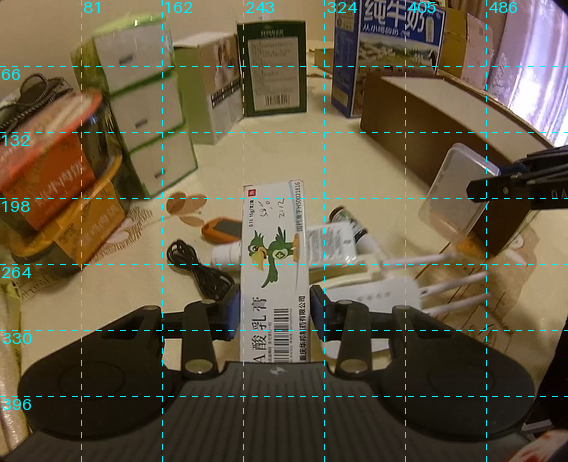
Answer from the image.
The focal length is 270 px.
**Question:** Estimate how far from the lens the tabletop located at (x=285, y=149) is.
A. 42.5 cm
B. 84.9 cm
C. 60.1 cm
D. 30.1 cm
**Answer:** A.

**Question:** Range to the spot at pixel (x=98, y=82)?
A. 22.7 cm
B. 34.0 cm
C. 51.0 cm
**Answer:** A.

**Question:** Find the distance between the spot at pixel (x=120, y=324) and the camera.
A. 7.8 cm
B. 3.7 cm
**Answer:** A.

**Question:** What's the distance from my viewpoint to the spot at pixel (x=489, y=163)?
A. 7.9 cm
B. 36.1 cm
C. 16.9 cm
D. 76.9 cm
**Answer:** C.

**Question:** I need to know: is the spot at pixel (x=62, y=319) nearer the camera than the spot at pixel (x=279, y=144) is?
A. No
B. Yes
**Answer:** B.

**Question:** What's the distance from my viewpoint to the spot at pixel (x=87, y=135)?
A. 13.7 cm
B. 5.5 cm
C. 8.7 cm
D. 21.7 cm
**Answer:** D.

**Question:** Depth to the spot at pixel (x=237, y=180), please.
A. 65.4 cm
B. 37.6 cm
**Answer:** B.

